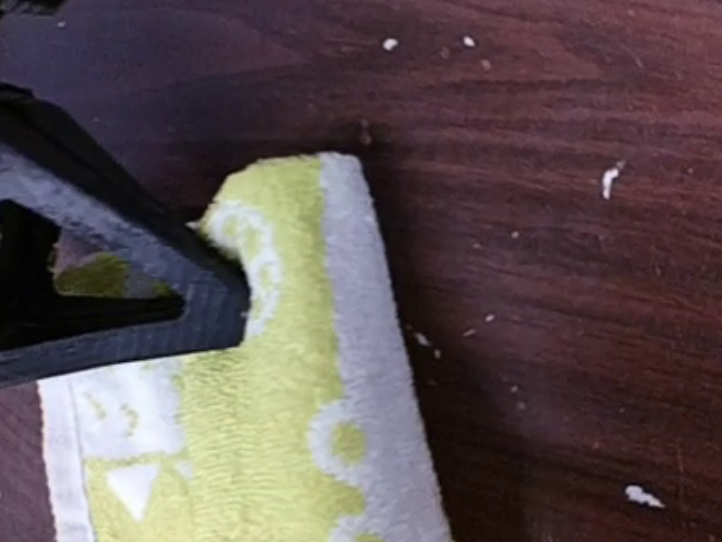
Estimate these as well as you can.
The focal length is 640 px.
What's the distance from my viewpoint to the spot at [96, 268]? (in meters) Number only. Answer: 0.173
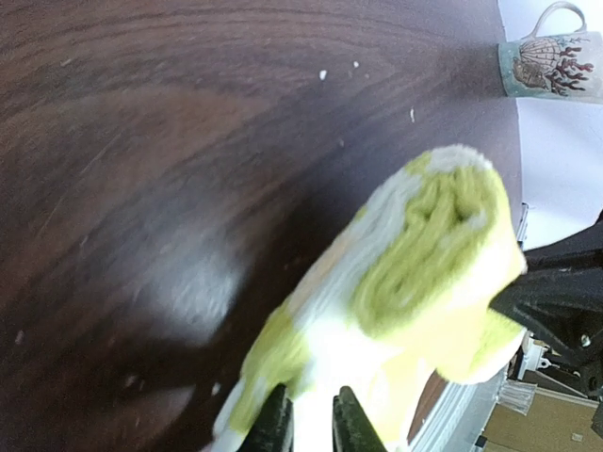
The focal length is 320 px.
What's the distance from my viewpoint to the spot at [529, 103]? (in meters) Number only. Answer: 0.397
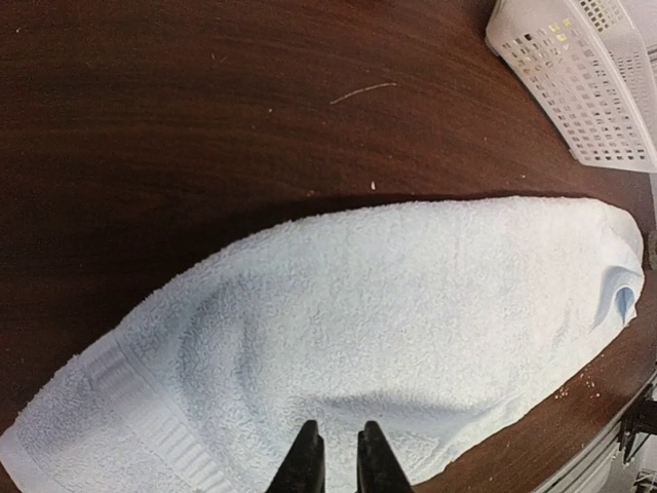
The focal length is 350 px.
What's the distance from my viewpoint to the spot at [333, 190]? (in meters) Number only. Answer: 0.183
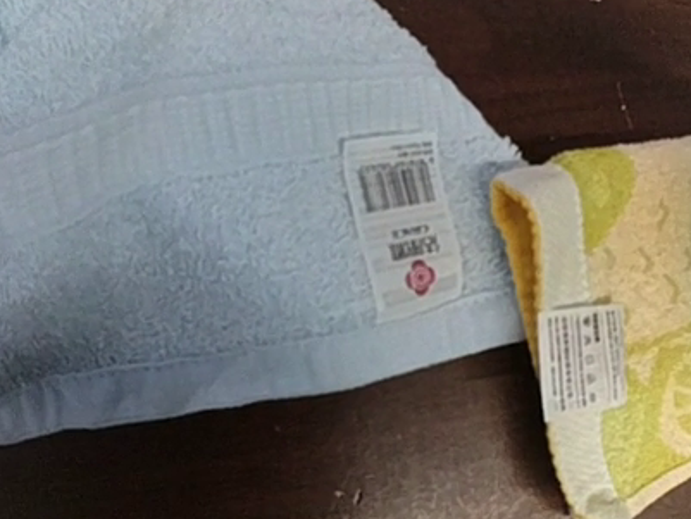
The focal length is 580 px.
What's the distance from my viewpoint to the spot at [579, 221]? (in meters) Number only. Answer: 0.154
